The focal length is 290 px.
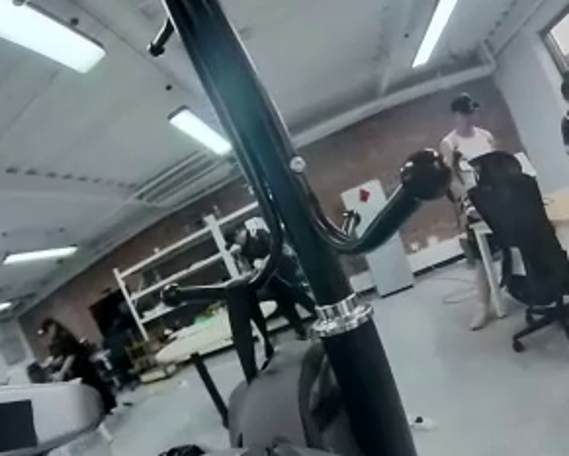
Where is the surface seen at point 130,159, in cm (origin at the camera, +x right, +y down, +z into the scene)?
(-182.1, -88.5, 337.2)

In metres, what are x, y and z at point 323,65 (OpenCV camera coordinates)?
(0.443, -1.845, 3.311)

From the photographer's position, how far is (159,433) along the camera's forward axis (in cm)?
207.9

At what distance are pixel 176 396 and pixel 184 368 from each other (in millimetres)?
1044

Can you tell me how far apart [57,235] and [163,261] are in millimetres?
1680

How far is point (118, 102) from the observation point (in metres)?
2.433

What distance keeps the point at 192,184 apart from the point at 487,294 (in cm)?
394.8

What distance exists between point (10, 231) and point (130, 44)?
9.850ft

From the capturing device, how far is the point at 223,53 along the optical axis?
0.795 feet

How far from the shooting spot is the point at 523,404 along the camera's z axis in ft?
3.224

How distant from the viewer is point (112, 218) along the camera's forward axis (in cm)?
434.5

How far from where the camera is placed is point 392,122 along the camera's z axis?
422.1 cm

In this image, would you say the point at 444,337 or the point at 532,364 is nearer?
the point at 532,364

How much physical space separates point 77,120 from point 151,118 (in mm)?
746

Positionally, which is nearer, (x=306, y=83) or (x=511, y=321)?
(x=511, y=321)

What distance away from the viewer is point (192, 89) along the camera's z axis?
2522 mm

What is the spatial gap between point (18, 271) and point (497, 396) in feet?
19.249

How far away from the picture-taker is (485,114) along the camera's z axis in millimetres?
3962

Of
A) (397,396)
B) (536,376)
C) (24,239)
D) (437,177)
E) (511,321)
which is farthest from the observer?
(24,239)

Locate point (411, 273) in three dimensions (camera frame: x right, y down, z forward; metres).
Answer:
(1.633, 0.526, 3.634)

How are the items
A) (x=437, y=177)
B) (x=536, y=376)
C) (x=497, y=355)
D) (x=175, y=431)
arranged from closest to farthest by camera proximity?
(x=437, y=177) → (x=536, y=376) → (x=497, y=355) → (x=175, y=431)

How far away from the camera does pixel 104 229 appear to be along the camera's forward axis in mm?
4419
